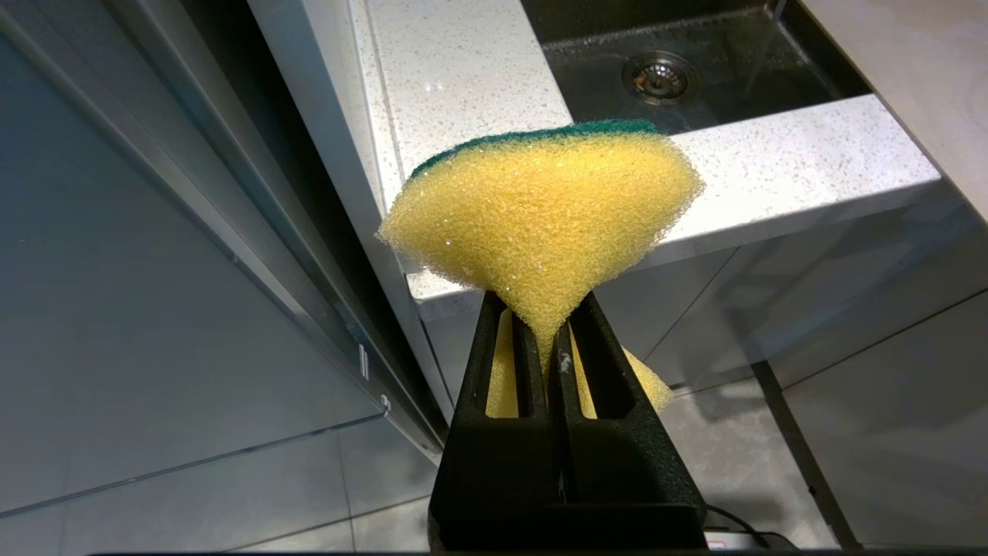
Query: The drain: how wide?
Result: 11.3 centimeters
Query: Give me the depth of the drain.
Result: 74.3 centimeters
